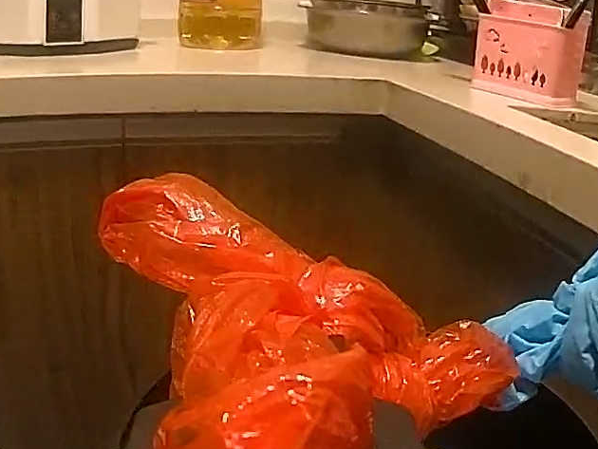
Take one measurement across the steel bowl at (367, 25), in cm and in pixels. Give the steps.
Actual size ~ 23.7 cm
Edges: (307, 22), (426, 33)
Size in the image = sqrt((426 - 307)**2 + (33 - 22)**2) = 120 px
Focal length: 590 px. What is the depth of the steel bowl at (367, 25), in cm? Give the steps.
Distance from the camera = focal length * actual size / size in the image = 590 * 23.7 / 120 = 116.5 cm
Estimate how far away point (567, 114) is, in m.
0.702
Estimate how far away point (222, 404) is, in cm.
7.7
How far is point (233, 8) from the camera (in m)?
1.000
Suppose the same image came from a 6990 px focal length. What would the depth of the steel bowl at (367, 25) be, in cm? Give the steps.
Distance from the camera = focal length * actual size / size in the image = 6990 * 23.7 / 120 = 1380.5 cm
